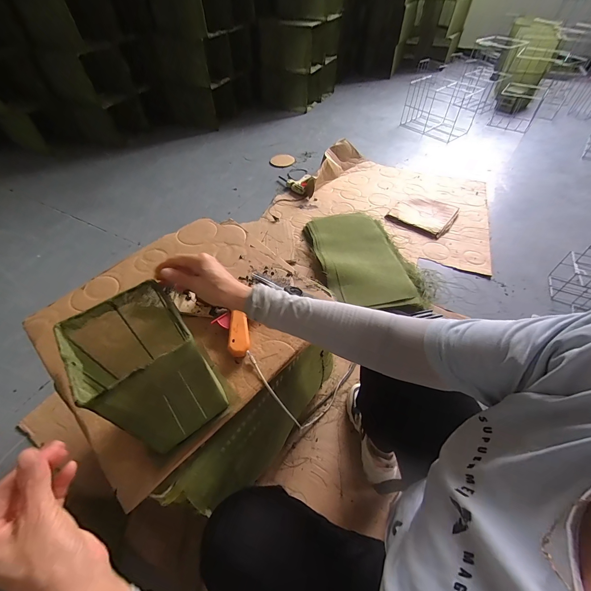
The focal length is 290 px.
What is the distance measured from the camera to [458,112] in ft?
7.041

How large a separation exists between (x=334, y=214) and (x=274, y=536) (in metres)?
1.327

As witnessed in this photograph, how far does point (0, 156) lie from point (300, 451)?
266.2 centimetres

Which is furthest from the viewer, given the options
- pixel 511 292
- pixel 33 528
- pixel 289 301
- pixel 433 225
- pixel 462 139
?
pixel 462 139

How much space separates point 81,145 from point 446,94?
2.624 m

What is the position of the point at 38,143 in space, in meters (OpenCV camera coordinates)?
(-1.727, -1.023, 1.937)

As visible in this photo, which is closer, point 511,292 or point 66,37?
point 511,292

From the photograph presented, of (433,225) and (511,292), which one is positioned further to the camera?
(433,225)

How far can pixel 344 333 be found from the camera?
0.403m

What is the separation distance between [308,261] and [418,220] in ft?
2.019

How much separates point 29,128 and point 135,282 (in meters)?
1.951

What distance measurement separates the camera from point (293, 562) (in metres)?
0.339

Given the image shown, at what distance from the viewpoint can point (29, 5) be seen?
144.0 centimetres

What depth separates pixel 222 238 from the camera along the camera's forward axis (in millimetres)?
868

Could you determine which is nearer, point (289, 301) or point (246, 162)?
point (289, 301)

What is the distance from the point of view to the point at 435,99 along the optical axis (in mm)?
2085

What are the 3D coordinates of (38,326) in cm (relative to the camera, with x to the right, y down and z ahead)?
(-61.7, 7.4, 69.3)

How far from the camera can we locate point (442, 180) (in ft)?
5.508

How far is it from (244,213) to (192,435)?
1.272 meters

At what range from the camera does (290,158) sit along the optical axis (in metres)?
1.824

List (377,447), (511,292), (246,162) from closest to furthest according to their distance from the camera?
(377,447) < (511,292) < (246,162)

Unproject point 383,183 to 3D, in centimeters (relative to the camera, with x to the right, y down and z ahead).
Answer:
(51.2, -65.1, 167.9)

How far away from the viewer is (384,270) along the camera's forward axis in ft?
3.859
